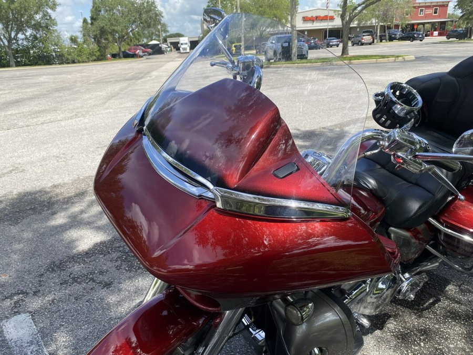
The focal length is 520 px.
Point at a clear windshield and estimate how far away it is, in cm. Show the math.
Position in the image: (288, 85)
Edges: (194, 49), (364, 122)
Size in pixels = sqrt((364 - 194)^2 + (122 - 49)^2) = 185 px
True size: about 45.2 cm
Depth = focal length * true size / size in pixels = 520 * 45.2 / 185 = 127.0 cm
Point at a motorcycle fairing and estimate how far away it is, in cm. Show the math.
Position in the image: (225, 235)
Edges: (96, 195), (391, 271)
Size in pixels = sqrt((391 - 96)^2 + (271 - 195)^2) = 305 px
True size: about 55.7 cm
Depth = focal length * true size / size in pixels = 520 * 55.7 / 305 = 95.0 cm
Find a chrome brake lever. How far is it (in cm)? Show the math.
Position in the image: (423, 168)
Edges: (392, 153), (464, 196)
Size in pixels = sqrt((464 - 392)^2 + (196 - 153)^2) = 84 px
True size: about 17.1 cm
Depth = focal length * true size / size in pixels = 520 * 17.1 / 84 = 105.9 cm
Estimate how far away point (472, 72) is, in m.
1.74
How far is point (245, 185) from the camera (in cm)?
96.8
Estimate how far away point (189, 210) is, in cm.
96.4
